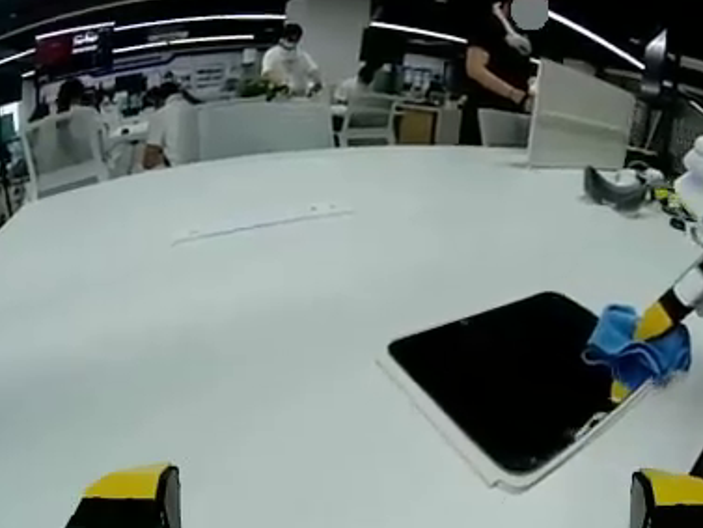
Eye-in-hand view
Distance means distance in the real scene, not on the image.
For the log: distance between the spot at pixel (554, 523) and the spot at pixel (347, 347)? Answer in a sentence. Measured point to point, the spot at pixel (554, 523) and the spot at pixel (347, 347) are 0.224 metres apart.
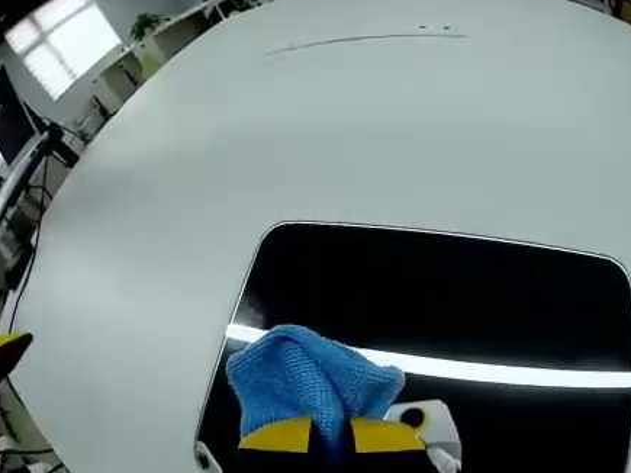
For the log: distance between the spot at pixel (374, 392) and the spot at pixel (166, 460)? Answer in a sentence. Measured point to point, the spot at pixel (374, 392) and the spot at pixel (166, 460) are 0.139 metres apart.
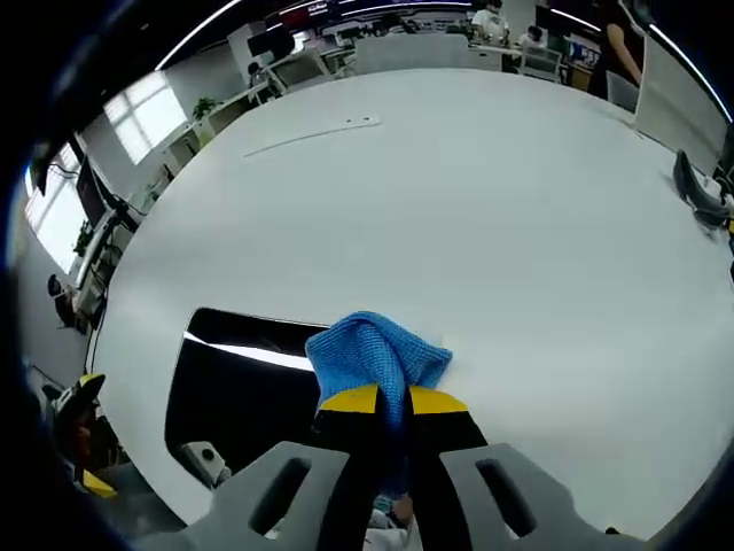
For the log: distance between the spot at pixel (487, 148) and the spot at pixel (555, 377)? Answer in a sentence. Measured point to point, the spot at pixel (487, 148) and the spot at pixel (555, 377) are 0.266 metres apart.
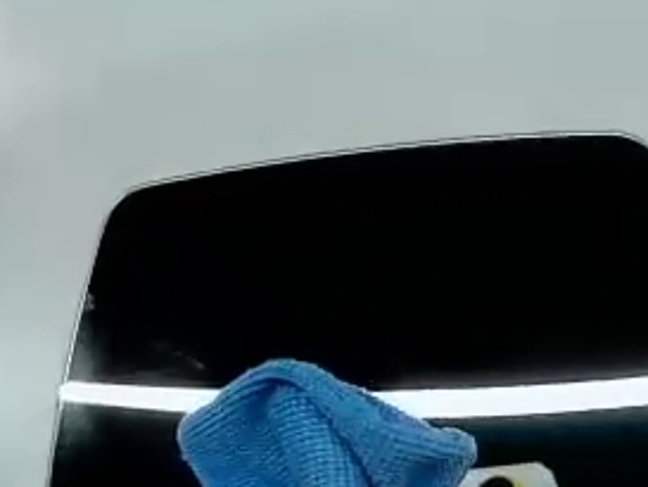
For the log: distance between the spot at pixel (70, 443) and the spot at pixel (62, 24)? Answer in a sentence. Measured point to point, the spot at pixel (70, 443) and the spot at pixel (62, 24) are 0.365 metres apart.
